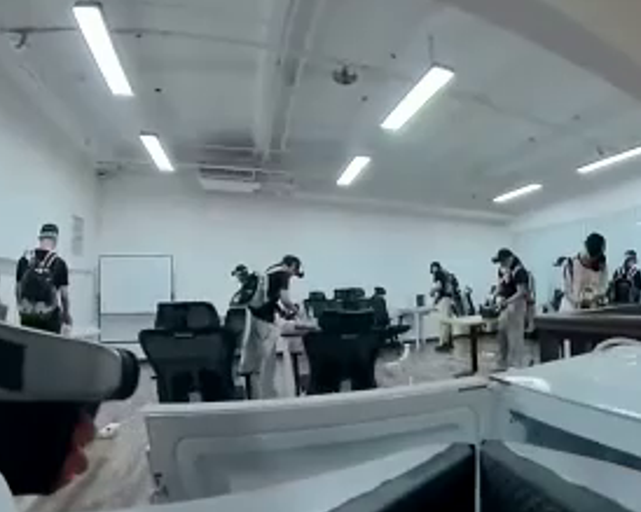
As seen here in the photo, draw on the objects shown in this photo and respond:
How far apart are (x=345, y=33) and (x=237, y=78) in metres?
1.42

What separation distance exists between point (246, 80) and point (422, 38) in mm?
2071

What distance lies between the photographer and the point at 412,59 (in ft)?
11.70

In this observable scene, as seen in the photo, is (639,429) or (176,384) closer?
(639,429)

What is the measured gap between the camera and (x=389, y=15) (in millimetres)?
2963

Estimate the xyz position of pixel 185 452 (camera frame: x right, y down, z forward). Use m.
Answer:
(-0.136, 0.175, 0.325)

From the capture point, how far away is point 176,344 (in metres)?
1.98

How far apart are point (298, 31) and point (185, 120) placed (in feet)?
8.64

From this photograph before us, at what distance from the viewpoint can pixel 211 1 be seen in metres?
2.88

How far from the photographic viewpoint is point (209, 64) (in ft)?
12.73

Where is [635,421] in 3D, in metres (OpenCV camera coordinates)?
(0.213, 0.126, 0.168)

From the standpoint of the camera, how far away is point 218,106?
4.80 m

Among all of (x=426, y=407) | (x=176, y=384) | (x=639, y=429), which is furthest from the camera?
(x=176, y=384)

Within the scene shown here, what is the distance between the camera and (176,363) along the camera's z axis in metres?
2.01

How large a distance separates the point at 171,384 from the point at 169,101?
3.85 metres

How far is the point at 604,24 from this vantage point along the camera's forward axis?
1.02 metres

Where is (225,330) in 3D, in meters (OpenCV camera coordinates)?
(-0.514, 0.388, 1.999)

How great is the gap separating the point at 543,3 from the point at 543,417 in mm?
1431

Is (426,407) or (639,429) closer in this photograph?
(639,429)

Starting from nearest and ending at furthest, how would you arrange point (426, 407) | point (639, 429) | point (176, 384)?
point (639, 429) < point (426, 407) < point (176, 384)

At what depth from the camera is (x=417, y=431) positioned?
0.33 m

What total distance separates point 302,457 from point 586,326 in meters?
0.88
